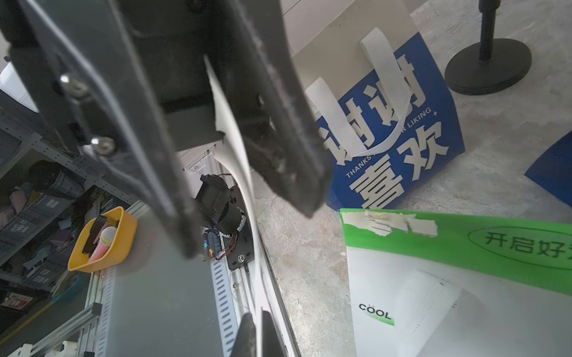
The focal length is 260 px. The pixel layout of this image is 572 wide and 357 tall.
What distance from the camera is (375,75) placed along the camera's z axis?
13.88 inches

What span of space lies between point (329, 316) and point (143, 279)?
0.500 m

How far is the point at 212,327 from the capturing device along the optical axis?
0.491 m

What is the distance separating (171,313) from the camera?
55.2 cm

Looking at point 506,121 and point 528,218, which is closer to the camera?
point 528,218

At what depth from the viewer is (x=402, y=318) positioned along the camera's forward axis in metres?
0.202

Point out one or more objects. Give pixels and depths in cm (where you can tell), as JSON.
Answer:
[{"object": "white takeout receipt", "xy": [232, 130]}, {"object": "green-and-white bag", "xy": [497, 247], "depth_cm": 15.4}]

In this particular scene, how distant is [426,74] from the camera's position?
0.363 meters

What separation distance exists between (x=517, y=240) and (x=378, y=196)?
255mm

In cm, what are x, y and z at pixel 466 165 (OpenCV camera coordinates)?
(27.8, -1.9, 44.6)

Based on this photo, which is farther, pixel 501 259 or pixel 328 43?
pixel 328 43

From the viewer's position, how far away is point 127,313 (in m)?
0.612

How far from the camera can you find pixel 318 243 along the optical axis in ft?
1.589

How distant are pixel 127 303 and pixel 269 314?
28.40 inches

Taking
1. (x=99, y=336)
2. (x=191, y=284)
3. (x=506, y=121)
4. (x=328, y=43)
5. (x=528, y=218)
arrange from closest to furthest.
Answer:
(x=328, y=43) < (x=528, y=218) < (x=506, y=121) < (x=191, y=284) < (x=99, y=336)

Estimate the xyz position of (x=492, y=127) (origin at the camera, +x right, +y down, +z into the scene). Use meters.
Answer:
(0.325, -0.077, 0.460)

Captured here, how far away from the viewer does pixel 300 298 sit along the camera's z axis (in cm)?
44.9

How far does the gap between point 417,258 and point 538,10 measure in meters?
0.616
